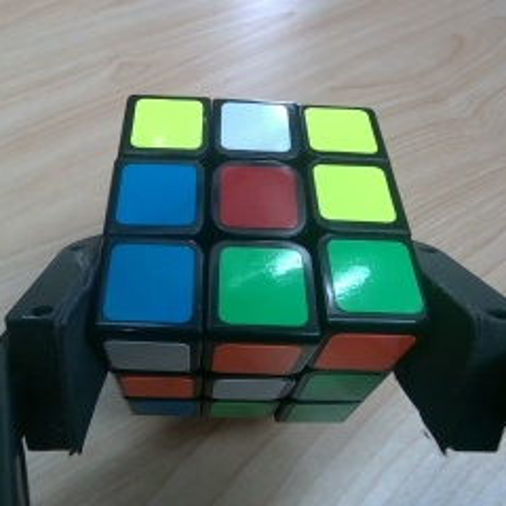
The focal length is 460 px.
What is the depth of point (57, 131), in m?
0.19
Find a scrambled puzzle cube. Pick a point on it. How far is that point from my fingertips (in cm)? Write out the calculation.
Where the fingertips would meet: at (243, 283), depth ≈ 11.4 cm
Scrambled puzzle cube: at (262, 306), depth ≈ 7.8 cm
Ahead = object depth - fingertip depth = 7.8 - 11.4 = -3.6 cm
Right of the fingertips ≈ 0.0 cm
Down from the fingertips ≈ 0.2 cm
Straight-line distance = sqrt(ahead^2 + right^2 + down^2) = sqrt((-3.6)^2 + 0.0^2 + 0.2^2) = 3.6 cm
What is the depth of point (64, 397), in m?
0.07
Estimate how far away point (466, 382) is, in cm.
7.1
